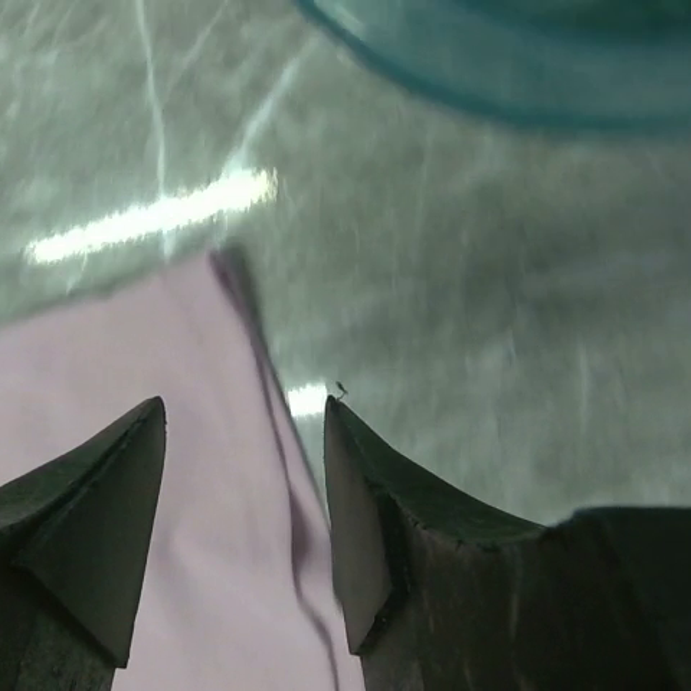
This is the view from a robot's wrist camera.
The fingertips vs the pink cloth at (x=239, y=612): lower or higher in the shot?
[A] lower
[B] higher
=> B
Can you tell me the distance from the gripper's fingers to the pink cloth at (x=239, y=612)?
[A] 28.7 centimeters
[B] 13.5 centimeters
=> B
